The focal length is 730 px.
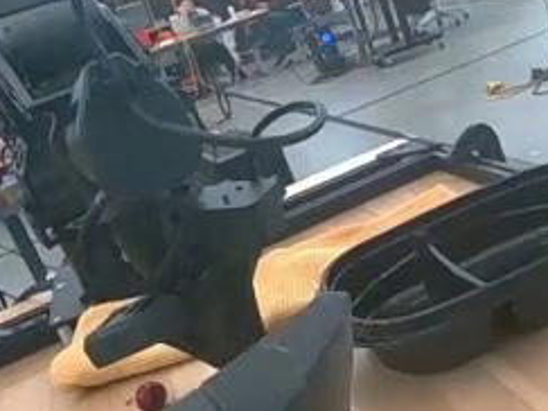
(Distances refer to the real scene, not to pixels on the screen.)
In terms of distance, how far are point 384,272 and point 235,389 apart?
44.3 centimetres

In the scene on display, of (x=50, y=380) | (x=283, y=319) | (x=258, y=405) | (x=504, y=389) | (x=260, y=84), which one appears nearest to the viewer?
(x=258, y=405)

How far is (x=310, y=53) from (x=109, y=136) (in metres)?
4.68

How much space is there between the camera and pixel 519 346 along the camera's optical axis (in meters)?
0.42

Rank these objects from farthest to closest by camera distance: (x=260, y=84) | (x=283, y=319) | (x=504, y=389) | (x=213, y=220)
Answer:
(x=260, y=84), (x=283, y=319), (x=213, y=220), (x=504, y=389)

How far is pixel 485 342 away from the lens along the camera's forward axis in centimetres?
42.1

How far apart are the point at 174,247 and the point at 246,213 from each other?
0.05 m

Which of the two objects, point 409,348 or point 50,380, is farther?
point 50,380

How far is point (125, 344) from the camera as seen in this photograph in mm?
447

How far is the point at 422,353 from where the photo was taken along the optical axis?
41.9 cm

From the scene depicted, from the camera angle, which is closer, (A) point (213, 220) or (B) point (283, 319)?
(A) point (213, 220)

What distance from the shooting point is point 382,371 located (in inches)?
18.23

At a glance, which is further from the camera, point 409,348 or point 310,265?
point 310,265

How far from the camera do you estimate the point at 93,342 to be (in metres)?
0.45

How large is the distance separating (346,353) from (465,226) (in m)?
0.46

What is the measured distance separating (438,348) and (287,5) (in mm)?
4692

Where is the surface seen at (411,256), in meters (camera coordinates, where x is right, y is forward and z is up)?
(0.099, 0.511, -0.036)

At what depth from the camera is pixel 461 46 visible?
15.492ft

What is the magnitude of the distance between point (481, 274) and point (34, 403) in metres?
0.38

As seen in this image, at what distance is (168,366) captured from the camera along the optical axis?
0.59 meters

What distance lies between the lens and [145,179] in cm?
41.8

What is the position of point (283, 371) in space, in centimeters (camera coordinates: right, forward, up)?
(0.1, 7.9, -1.8)

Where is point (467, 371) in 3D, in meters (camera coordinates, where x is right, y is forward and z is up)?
(0.116, 0.423, -0.099)
